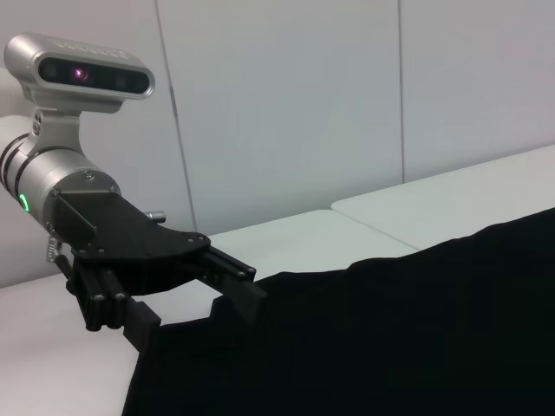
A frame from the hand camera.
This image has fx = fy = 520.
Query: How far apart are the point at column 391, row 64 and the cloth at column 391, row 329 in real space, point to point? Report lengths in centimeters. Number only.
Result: 56.6
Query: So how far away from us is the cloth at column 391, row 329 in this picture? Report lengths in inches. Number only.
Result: 19.4
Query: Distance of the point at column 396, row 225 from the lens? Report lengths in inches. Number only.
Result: 30.3
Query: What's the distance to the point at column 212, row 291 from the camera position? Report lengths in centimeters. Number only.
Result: 62.6
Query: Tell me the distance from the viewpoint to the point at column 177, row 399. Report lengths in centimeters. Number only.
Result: 43.4
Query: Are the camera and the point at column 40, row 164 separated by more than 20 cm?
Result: yes
